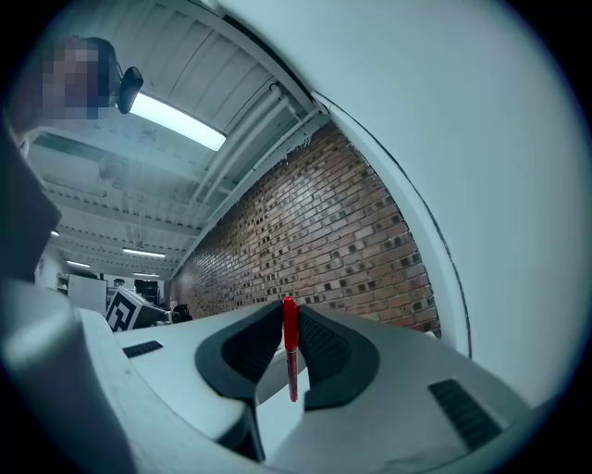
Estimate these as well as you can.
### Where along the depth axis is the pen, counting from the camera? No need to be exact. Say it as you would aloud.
Ten centimetres.

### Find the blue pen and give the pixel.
Not in view.

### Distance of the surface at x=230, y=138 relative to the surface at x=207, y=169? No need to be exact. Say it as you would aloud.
Eighty centimetres.

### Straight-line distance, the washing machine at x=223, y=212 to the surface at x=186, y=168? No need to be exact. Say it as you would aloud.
Not in view.

